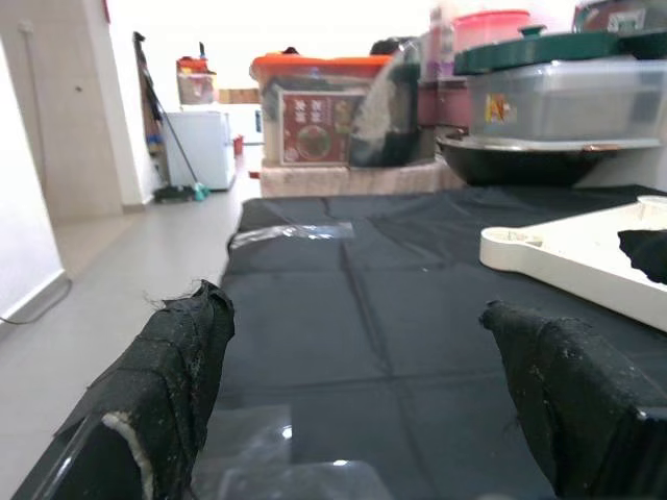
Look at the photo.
Taking depth into account, what's the distance between the point at (406, 89) and the point at (624, 393) in cm? Roughly is fine. Use a full sentence.
The actual distance between the point at (406, 89) and the point at (624, 393) is close to 117 centimetres.

Which has the larger depth value, the point at (541, 332) or the point at (381, 361)? Use a full sentence.
Checking the point at (541, 332) against the point at (381, 361), the farther from the camera turns out to be the point at (381, 361).

What depth does the camera see the point at (534, 414) at in cm? Roughly is fine. Tell me briefly.
The scene depth at the point at (534, 414) is 8 centimetres.

Estimate the distance from the camera to the point at (310, 260). Measure in cm. Roughly is fine. Use a full sentence.
The z-distance from the camera to the point at (310, 260) is 51 centimetres.

I want to know how far the point at (310, 260) is from the point at (541, 332). Measure in cm. Roughly is fine. Use a full sentence.
The distance of the point at (310, 260) from the point at (541, 332) is about 44 centimetres.

Please report the distance between the lens and the point at (546, 303). Measure in cm. Roughly is fine. Use a full sentence.
The estimated depth of the point at (546, 303) from the camera is 41 centimetres.

The point at (406, 89) closer than 300 centimetres to the lens? Yes or no?
yes

